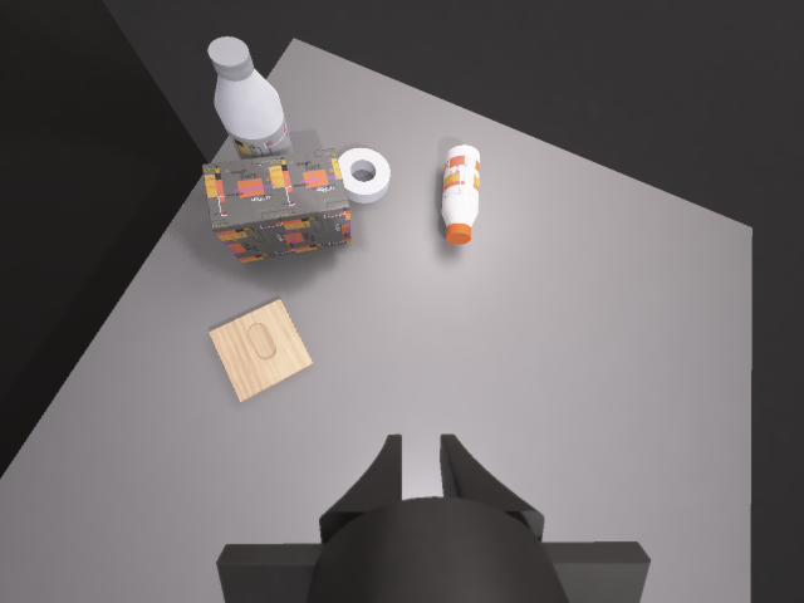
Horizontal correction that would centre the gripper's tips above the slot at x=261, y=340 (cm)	15.0
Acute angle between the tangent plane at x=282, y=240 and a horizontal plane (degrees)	90
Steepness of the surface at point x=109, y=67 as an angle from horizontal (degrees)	90
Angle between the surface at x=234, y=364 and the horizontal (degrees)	0
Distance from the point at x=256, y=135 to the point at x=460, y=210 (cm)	22.3
